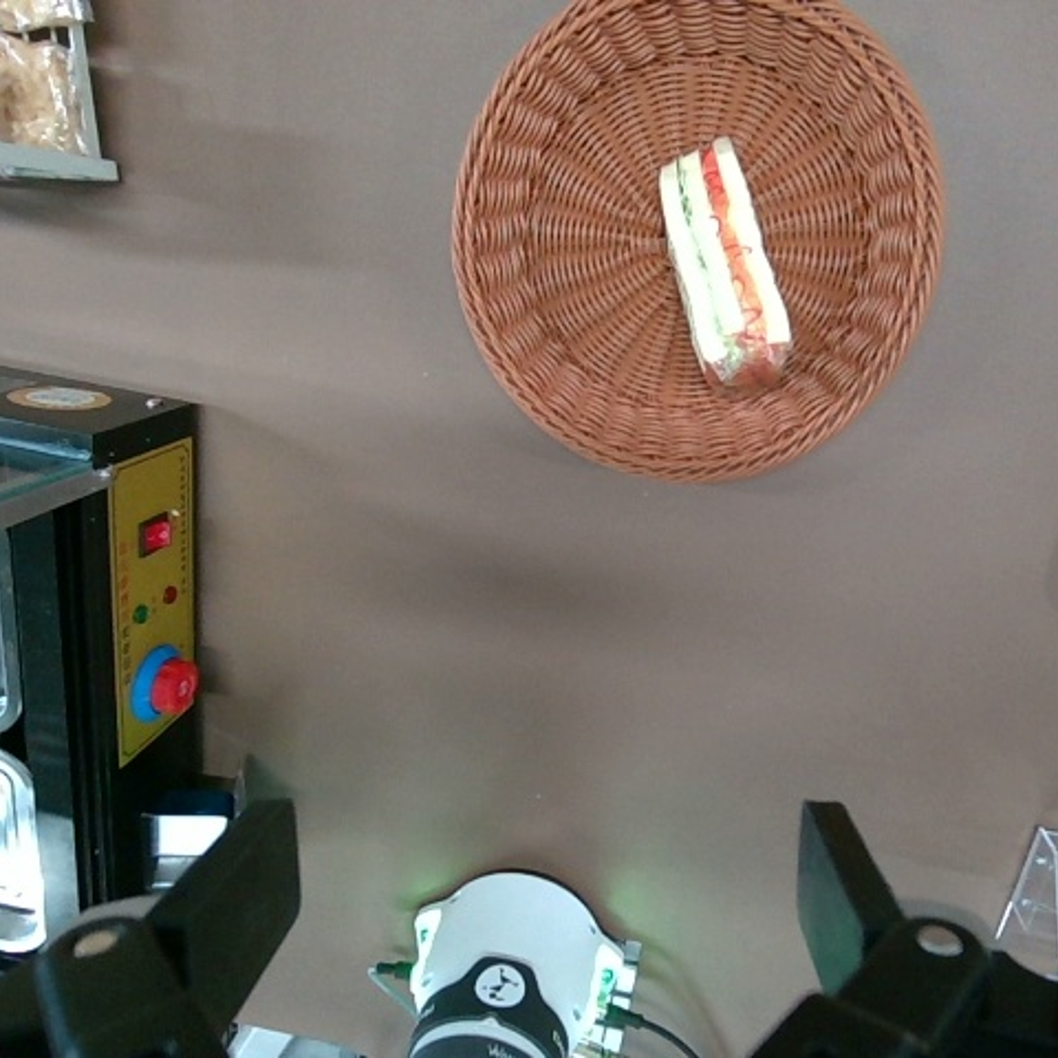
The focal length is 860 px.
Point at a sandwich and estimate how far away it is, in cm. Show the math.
Location: (724, 263)
Opposite edges: (677, 279), (765, 256)
Apparent size = √((765 - 677)² + (279 - 256)²) = 91 px
Actual size ≈ 5.0 cm
Depth = focal length · actual size / apparent size = 860 · 5.0 / 91 = 47.3 cm
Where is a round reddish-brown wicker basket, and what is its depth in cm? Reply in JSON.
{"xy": [569, 331], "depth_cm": 57.6}
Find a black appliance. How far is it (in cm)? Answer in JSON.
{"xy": [131, 596], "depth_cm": 58.8}
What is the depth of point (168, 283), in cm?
60.7
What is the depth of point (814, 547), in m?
0.620
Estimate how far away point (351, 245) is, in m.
0.584
